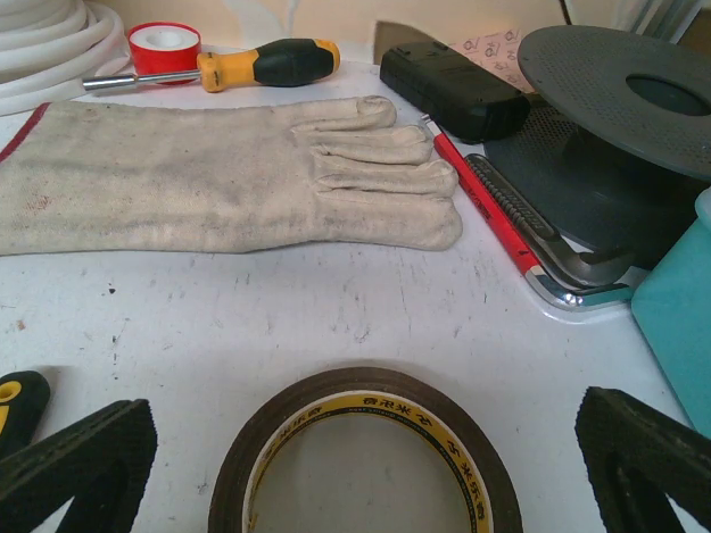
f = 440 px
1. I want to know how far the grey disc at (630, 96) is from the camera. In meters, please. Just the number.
0.27
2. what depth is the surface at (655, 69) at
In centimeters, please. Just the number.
31
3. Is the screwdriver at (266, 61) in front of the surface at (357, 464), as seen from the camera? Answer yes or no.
no
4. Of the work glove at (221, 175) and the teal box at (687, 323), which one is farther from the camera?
work glove
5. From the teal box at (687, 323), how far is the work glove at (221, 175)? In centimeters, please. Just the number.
23
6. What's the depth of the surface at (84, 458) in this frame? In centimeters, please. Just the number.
7
